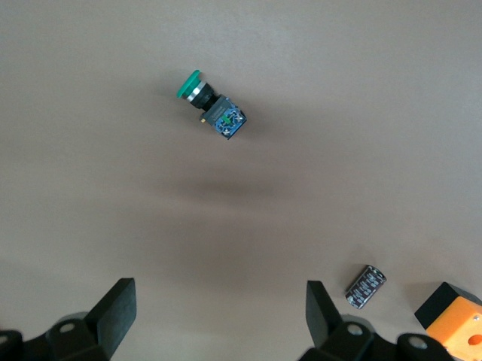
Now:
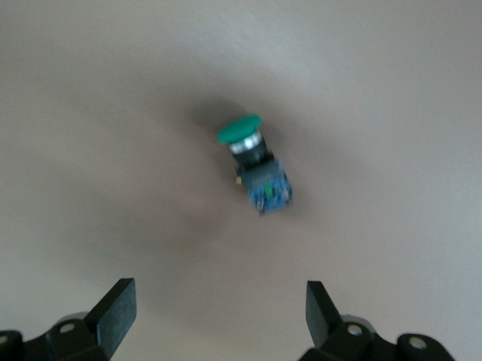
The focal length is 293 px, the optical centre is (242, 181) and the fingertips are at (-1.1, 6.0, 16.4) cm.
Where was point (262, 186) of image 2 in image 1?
[221, 118]
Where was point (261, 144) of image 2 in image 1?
[206, 87]
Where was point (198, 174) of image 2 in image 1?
[177, 131]
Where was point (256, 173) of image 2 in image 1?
[212, 110]
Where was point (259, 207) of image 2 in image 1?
[225, 133]
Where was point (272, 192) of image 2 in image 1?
[230, 120]
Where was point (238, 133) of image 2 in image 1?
[187, 86]
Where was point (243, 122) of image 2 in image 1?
[189, 78]
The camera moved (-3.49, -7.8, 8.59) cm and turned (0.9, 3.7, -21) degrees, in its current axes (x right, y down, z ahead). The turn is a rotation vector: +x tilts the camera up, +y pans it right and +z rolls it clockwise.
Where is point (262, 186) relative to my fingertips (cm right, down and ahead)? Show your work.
In image 1: (221, 118)
Lens distortion: small
Corrected for the turn = (221, 118) rotated by (-0.9, -3.7, 21) degrees = (226, 116)
Shift in y = 116 - 186 = -70 px
Pixels from centre = 116 - 181 = -65 px
Depth = (focal length · move down - pixels from centre · move ahead) / shift = (293 · (-7.8) - (-65) · 8.59) / (-70) = (-2285.4 - (-558.35)) / (-70) = -1727.05 / (-70) = 24.7 cm
Right of the camera = (x - centre x) · depth / focal length = (262 - 242) · 24.7 / 293 = 1.7 cm
Down from the camera = (y - centre y) · depth / focal length = (186 - 181) · 24.7 / 293 = 0.4 cm
Offset = (right, down, depth) - fingertips = (1.7, 0.4, 24.7) - (-1.1, 6.0, 16.4) = (2.8, -5.6, 8.3) cm
Between the fingers? no
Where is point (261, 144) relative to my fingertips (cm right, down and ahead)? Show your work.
In image 1: (206, 87)
Lens distortion: small
Corrected for the turn = (206, 87) rotated by (-0.9, -3.7, 21) degrees = (223, 81)
Shift in y = 81 - 144 = -63 px
Pixels from centre = 81 - 181 = -100 px
Depth = (focal length · move down - pixels from centre · move ahead) / shift = (293 · (-7.8) - (-100) · 8.59) / (-63) = (-2285.4 - (-859)) / (-63) = -1426.4 / (-63) = 22.6 cm
Right of the camera = (x - centre x) · depth / focal length = (261 - 242) · 22.6 / 293 = 1.5 cm
Down from the camera = (y - centre y) · depth / focal length = (144 - 181) · 22.6 / 293 = -2.9 cm
Offset = (right, down, depth) - fingertips = (1.5, -2.9, 22.6) - (-1.1, 6.0, 16.4) = (2.6, -8.9, 6.2) cm
Between the fingers? no
